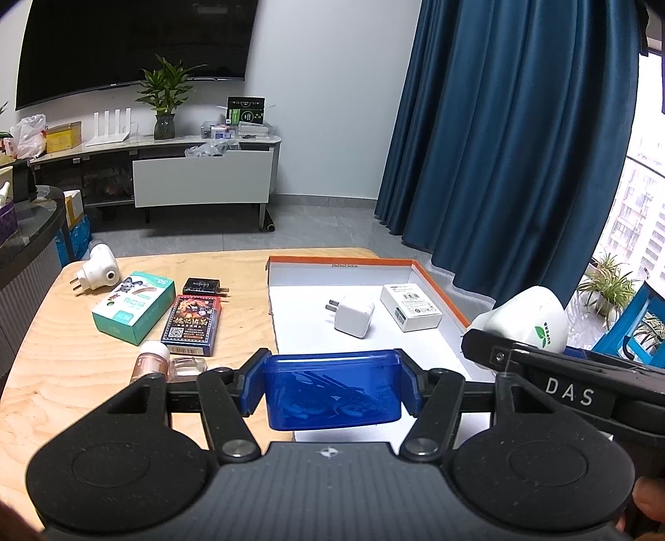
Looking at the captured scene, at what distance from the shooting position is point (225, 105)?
1383 millimetres

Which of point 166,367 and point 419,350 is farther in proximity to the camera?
point 419,350

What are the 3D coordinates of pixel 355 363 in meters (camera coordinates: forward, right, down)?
(0.124, 0.010, 0.032)

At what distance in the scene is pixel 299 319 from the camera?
39.3 cm

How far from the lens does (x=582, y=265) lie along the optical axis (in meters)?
0.744

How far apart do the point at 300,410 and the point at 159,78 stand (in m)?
1.508

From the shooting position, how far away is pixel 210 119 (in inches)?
55.06

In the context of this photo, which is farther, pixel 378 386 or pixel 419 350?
pixel 419 350

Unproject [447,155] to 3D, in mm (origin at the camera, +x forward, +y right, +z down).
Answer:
(1335, 568, -631)

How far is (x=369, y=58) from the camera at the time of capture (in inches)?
55.09

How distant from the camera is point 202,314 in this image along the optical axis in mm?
342

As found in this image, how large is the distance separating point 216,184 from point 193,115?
56.6 cm

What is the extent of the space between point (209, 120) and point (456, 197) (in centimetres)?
132.0

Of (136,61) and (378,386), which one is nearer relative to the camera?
(378,386)

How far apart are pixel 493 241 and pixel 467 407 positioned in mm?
1254

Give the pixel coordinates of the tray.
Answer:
(388,343)

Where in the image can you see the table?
[62,366]

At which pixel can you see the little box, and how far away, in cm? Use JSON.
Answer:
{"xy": [332, 389], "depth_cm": 12.3}

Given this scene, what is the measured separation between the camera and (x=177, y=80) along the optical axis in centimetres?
104.6

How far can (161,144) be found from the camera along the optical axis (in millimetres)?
1089
